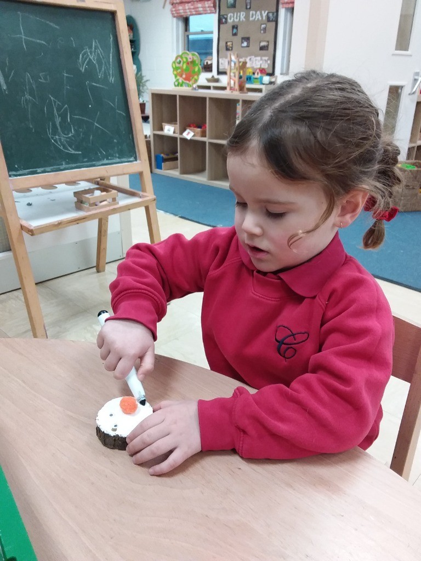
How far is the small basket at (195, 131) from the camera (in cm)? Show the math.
Endpoints: (185, 128), (206, 131)
True size ≈ 20.6 cm
Apparent size = √((206 - 185)² + (131 - 128)²) = 21 px
Focal length ≈ 440 px
Distance from the camera = focal length × true size / apparent size = 440 × 20.6 / 21 = 431.6 cm
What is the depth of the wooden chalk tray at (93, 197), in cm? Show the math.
Endpoints: (74, 203), (118, 193)
True size ≈ 18.6 cm
Apparent size = √((118 - 74)² + (203 - 193)²) = 45 px
Distance from the camera = focal length × true size / apparent size = 440 × 18.6 / 45 = 181.9 cm
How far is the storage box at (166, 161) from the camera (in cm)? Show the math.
Endpoints: (155, 162), (178, 162)
True size ≈ 25.6 cm
Apparent size = 178 - 155 = 23 px
Distance from the camera = focal length × true size / apparent size = 440 × 25.6 / 23 = 489.7 cm
